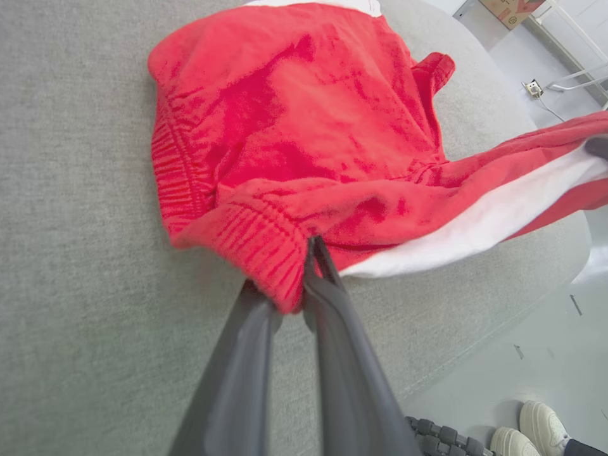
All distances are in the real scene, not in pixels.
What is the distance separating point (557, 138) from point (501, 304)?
156 millimetres

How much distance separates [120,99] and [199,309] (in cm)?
11.3

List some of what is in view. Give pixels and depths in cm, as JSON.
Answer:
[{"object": "gathered waistband", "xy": [180, 183], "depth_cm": 14.6}]

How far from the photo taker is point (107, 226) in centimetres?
13.0

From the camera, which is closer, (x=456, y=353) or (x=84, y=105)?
(x=84, y=105)

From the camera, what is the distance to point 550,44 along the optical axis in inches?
100.88

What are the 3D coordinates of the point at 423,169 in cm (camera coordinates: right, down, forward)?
(9.5, -4.7, 25.1)

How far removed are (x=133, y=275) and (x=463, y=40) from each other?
56.1 centimetres

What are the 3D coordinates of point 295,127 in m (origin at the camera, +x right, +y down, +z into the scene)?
(-0.005, -0.060, 0.180)

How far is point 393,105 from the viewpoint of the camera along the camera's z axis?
25.6cm

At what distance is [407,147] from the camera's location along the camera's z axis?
25.8 cm

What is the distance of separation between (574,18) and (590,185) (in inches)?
128.22

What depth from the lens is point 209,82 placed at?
0.522 feet

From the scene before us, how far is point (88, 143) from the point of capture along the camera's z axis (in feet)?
0.438

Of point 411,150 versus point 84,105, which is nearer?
point 84,105

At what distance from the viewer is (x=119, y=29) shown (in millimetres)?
159

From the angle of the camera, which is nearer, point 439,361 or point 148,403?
point 148,403

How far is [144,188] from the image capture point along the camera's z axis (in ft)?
0.466
